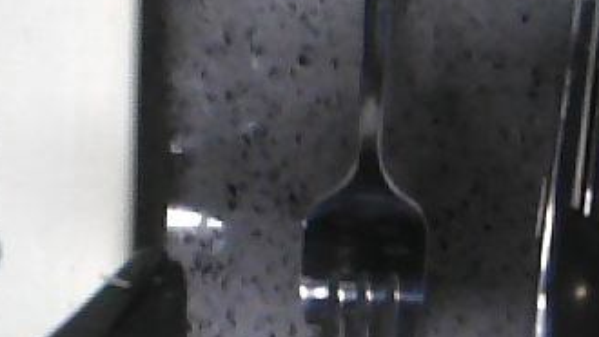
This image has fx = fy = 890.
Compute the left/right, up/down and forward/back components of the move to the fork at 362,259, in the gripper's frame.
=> Left: 0.3 cm, then down: 2.6 cm, then forward: 5.2 cm
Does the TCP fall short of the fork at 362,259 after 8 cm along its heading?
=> No
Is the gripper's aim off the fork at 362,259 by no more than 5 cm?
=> Yes
